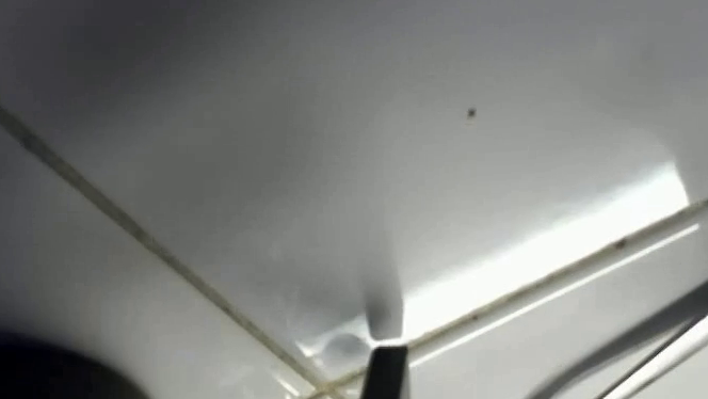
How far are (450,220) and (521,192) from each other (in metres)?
0.014

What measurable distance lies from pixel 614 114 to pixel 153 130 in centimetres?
7.4

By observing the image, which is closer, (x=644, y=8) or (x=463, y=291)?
(x=644, y=8)

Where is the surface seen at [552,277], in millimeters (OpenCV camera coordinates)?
(39, 15, 151)

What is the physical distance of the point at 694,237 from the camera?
14.6 cm

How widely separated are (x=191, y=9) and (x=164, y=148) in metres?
0.025

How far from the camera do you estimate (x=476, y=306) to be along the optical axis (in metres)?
0.156

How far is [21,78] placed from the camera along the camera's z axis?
0.124 m

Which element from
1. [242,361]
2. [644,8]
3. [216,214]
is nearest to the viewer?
[644,8]

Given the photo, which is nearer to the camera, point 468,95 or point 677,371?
point 468,95

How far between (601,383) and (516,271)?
4.3 cm

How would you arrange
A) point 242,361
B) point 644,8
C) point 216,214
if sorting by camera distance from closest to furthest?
point 644,8, point 216,214, point 242,361

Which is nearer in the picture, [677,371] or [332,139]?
[332,139]

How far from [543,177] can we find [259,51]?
0.052m

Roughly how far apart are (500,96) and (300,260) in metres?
0.048

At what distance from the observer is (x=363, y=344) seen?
0.161 m

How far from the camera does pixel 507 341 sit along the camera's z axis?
0.162m

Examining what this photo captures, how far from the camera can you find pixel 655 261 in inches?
5.87

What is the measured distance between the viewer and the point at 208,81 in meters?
0.125

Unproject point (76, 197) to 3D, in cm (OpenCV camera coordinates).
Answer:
(-4.5, 0.0, 13.7)

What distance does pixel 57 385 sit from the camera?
0.496 ft

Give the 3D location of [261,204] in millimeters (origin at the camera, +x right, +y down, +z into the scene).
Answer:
(-16, 1, 139)

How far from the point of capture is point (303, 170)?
0.442 ft
